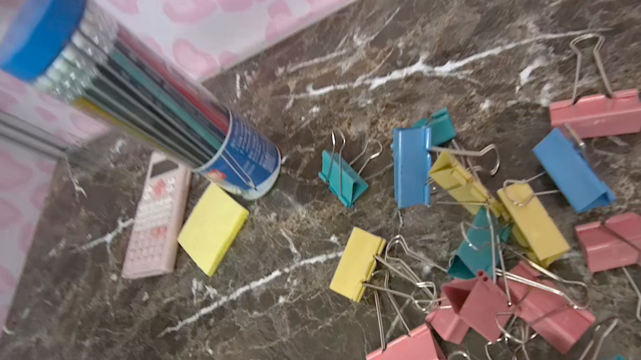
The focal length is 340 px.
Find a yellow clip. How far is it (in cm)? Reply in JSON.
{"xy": [355, 266], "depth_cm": 27.0}
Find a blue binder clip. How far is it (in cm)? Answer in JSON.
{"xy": [563, 160], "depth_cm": 21.8}
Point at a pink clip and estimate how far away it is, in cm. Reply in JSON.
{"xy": [631, 239], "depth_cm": 19.1}
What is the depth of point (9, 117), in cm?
61.8
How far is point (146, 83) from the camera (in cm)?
24.8
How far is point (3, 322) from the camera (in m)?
0.592
